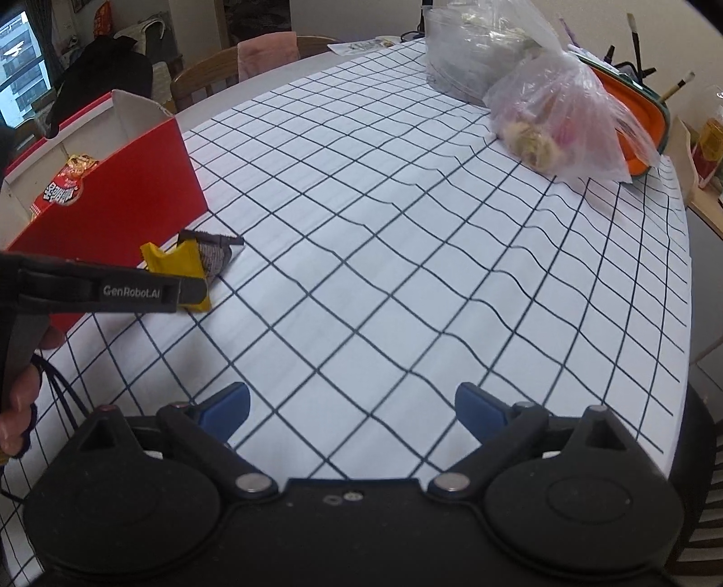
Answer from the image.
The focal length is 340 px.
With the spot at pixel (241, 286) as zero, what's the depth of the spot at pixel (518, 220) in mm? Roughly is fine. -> 40 mm
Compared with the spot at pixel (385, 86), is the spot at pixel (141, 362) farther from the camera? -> no
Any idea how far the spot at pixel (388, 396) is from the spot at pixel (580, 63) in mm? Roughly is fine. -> 400 mm
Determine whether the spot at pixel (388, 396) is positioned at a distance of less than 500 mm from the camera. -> yes
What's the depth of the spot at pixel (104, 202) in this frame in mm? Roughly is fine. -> 207 mm
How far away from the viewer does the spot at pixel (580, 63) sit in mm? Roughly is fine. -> 234 mm
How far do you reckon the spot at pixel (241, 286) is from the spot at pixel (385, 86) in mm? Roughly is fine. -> 432 mm
